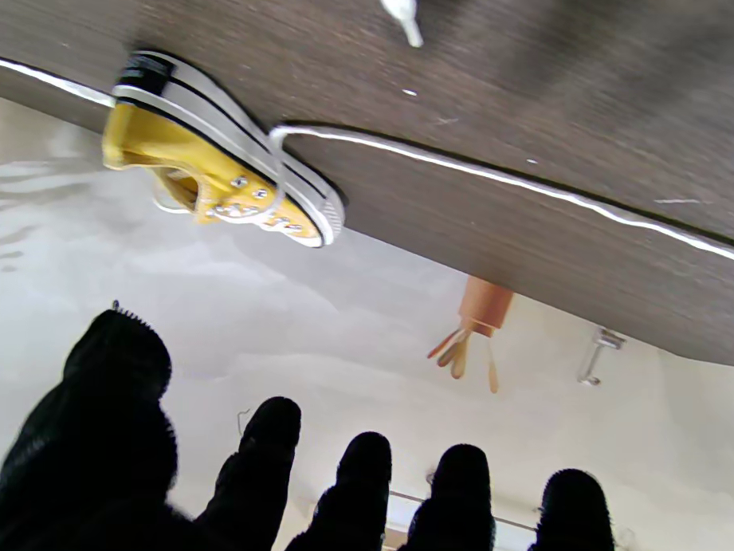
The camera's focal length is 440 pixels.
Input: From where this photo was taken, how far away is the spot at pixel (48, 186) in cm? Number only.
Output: 45.3
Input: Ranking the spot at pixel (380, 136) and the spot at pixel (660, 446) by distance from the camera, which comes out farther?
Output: spot at pixel (660, 446)
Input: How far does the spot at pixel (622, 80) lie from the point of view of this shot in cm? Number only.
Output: 14.4
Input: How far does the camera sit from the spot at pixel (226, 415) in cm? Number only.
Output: 45.8
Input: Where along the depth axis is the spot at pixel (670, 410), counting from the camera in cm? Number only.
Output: 48.6
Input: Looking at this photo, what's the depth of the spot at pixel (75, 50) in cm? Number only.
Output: 25.8
